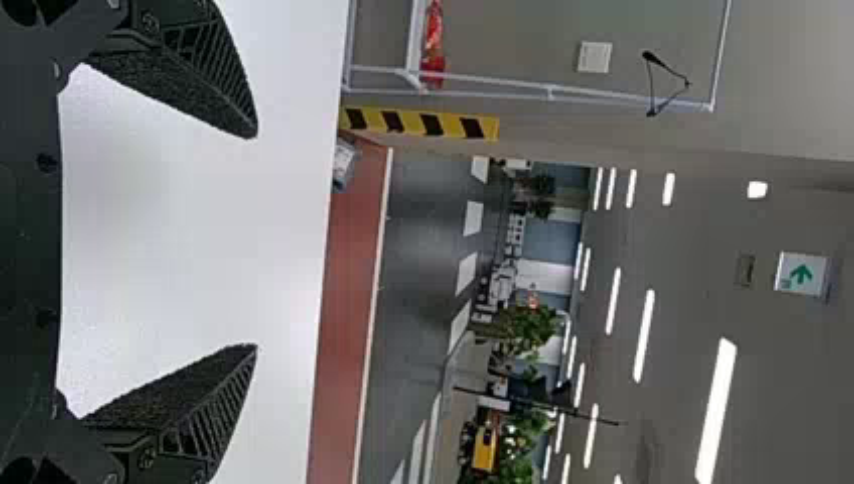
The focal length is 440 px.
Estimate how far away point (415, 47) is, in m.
1.664
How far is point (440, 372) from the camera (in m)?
6.197
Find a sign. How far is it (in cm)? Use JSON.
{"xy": [802, 269], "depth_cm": 243.1}
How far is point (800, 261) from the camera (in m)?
2.433
